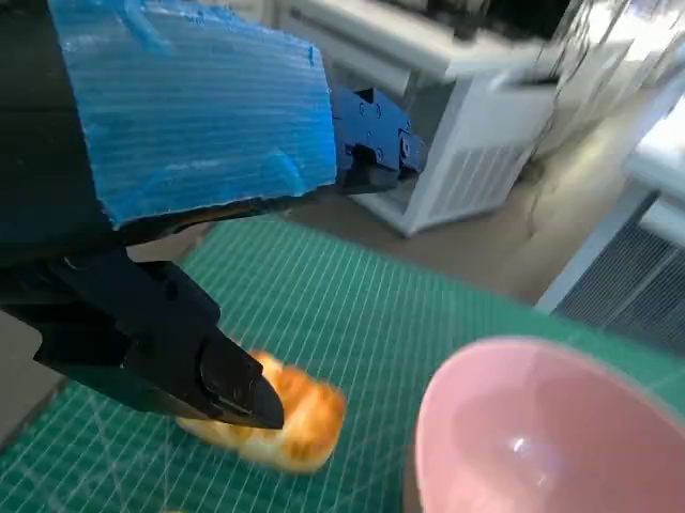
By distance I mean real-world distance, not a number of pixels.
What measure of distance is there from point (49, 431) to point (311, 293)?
0.217 meters

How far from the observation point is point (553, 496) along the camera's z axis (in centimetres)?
28.0

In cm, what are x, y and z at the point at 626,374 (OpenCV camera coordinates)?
(27.5, 11.1, 40.0)

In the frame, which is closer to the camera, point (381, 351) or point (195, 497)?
point (195, 497)

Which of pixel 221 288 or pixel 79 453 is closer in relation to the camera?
pixel 79 453

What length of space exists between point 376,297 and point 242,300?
0.126m

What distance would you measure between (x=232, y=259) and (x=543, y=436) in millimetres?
297

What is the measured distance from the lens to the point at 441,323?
1.307ft

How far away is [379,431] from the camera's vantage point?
30.2 centimetres

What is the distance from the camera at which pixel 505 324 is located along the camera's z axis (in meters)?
0.417

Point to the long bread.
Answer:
(288, 418)

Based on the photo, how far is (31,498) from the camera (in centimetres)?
22.7

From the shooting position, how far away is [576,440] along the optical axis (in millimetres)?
286

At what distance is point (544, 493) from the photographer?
281 mm

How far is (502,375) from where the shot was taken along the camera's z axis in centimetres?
27.6

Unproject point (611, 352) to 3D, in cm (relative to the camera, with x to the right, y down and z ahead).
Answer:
(27.4, 9.4, 42.1)

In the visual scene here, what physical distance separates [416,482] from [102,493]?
180mm
